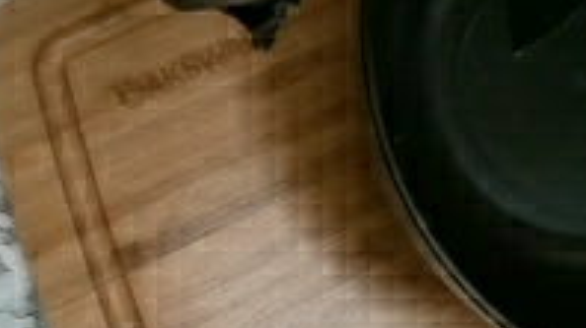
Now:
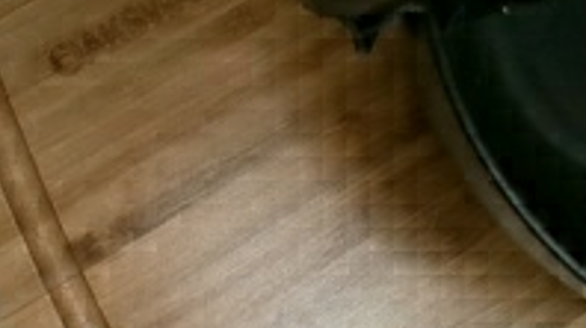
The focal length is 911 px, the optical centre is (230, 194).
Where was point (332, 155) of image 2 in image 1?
[346, 196]
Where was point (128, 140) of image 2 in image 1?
[175, 166]
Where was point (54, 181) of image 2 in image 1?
[110, 196]
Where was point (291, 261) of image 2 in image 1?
[303, 283]
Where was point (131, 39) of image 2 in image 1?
[186, 82]
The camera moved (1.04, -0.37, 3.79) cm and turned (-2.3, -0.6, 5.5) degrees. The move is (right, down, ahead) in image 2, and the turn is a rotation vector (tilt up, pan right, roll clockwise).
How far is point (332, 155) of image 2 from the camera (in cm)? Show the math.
In image 1: (346, 196)
Lens distortion: small
Corrected for the turn = (346, 196) rotated by (2.3, 0.6, -5.5) degrees = (354, 148)
Shift in x = 354 - 332 = 22 px
Pixels from centre = 354 - 230 = 124 px
Depth = (focal length * move right - pixels from centre * move ahead) / shift = (911 * 1.04 - 124 * 3.79) / 22 = (947.44 - 469.96) / 22 = 477.48 / 22 = 21.7 cm
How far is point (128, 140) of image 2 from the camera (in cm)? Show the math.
In image 1: (175, 166)
Lens distortion: small
Corrected for the turn = (175, 166) rotated by (2.3, 0.6, -5.5) degrees = (180, 134)
Shift in x = 180 - 128 = 52 px
Pixels from centre = 180 - 230 = -50 px
Depth = (focal length * move right - pixels from centre * move ahead) / shift = (911 * 1.04 - (-50) * 3.79) / 52 = (947.44 - (-189.5)) / 52 = 1136.94 / 52 = 21.9 cm
